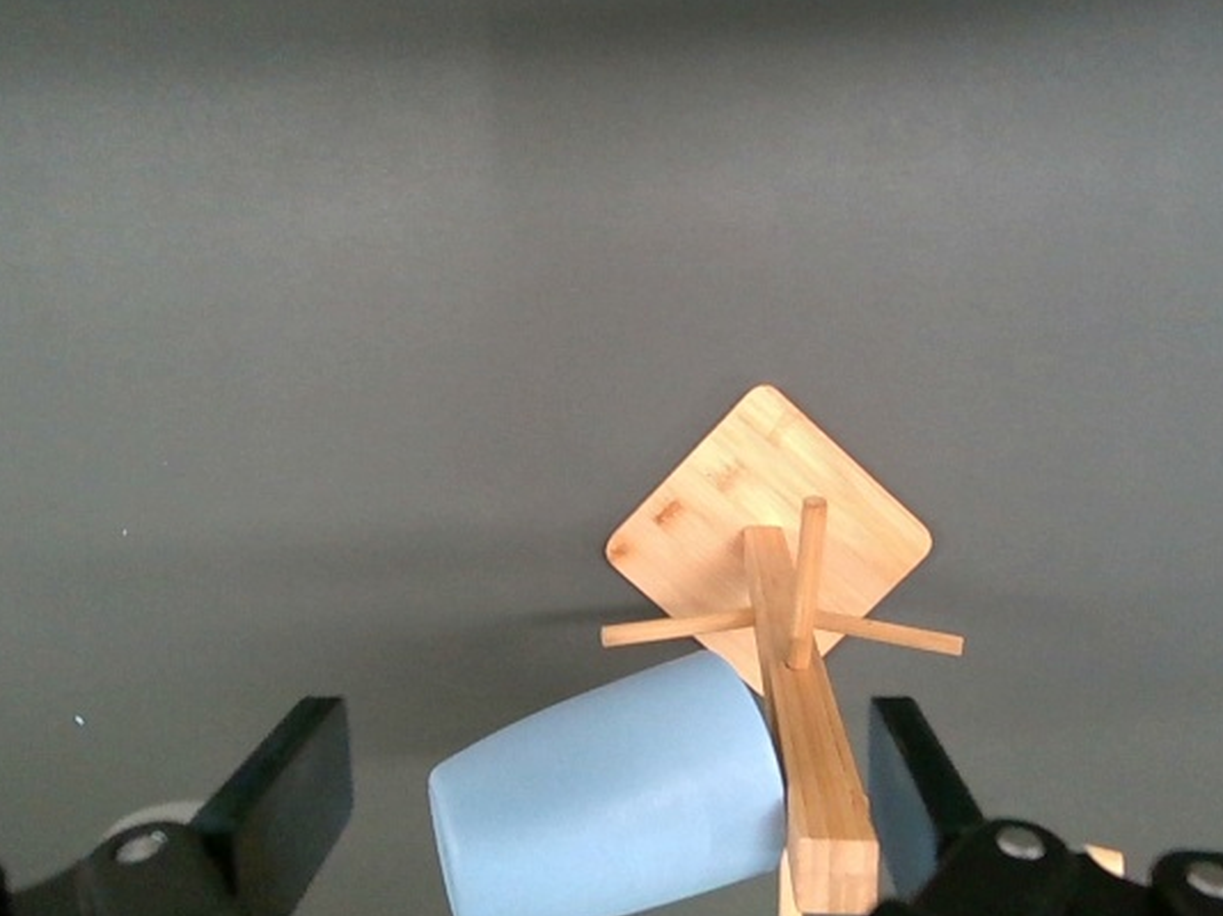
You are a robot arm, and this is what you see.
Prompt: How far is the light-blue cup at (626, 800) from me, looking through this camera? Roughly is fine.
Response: 0.28 m.

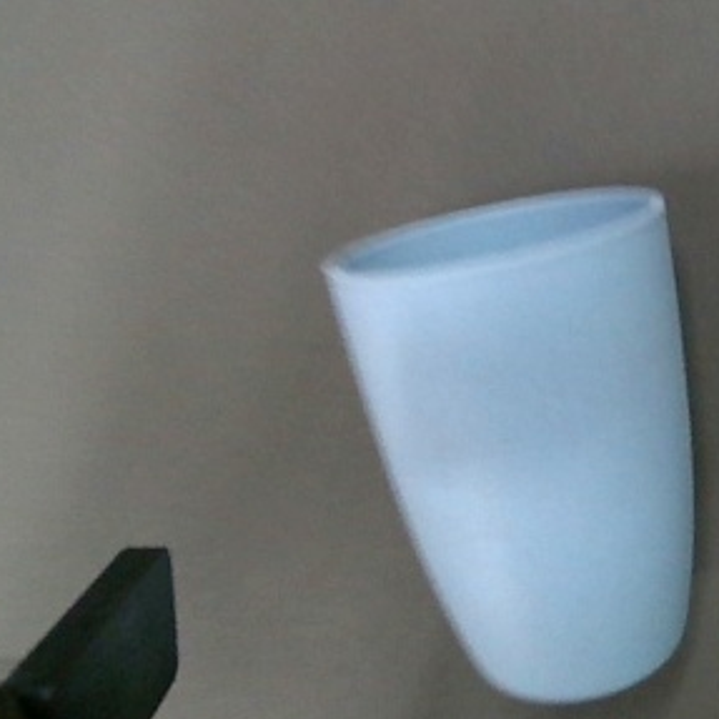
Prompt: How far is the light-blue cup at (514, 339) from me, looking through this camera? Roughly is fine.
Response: 0.20 m.

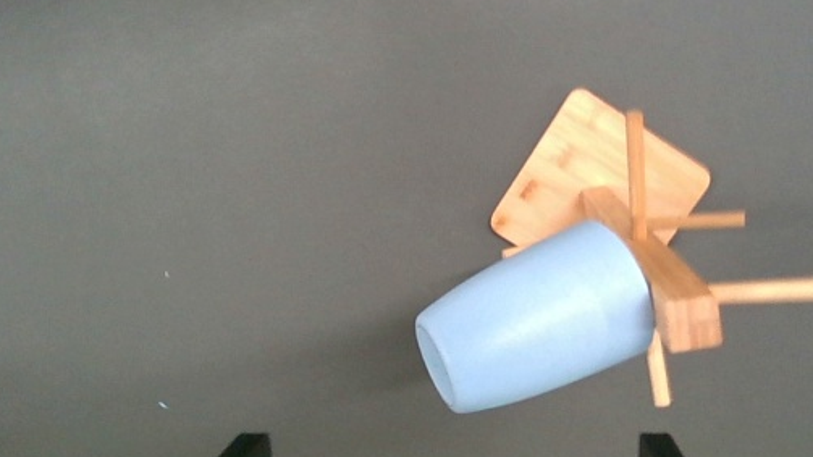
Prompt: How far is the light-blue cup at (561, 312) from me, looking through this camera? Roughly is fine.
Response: 0.30 m.

